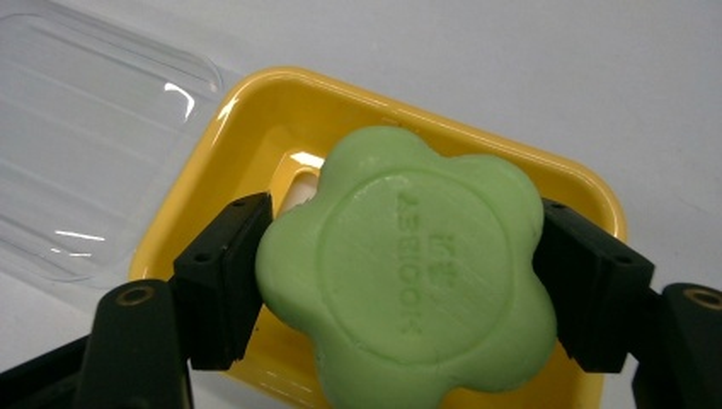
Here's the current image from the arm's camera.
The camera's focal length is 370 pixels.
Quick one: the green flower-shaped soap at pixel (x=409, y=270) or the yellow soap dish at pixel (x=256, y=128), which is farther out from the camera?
the yellow soap dish
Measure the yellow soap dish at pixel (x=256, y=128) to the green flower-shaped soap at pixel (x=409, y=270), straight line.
3.4 inches
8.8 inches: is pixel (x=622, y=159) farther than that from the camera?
no
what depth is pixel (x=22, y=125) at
6.1 inches
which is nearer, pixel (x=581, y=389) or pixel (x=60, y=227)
pixel (x=581, y=389)
